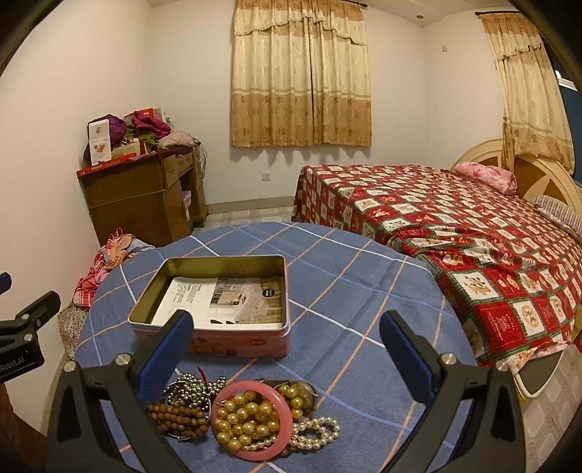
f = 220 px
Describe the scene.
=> A bedroom with white walls and cream curtains is seen past dark gripper fingers. In front, a blue checked surface holds an open container with printed paper inside, a pink ring and several bunches of beads. Behind it are a bed with a patterned red cover and a brown cardboard box with things piled on top.
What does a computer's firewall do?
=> Filters network traffic
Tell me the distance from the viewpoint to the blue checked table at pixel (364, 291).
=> approximately 12.6 inches
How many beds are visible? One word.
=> One
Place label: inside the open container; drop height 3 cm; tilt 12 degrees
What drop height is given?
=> The drop height given is 3 cm.
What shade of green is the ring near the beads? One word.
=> Pink
